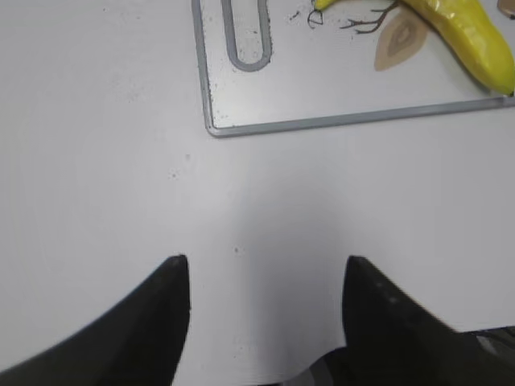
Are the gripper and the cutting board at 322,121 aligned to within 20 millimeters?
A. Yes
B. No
B
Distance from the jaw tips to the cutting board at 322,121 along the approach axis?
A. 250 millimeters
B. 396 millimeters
A
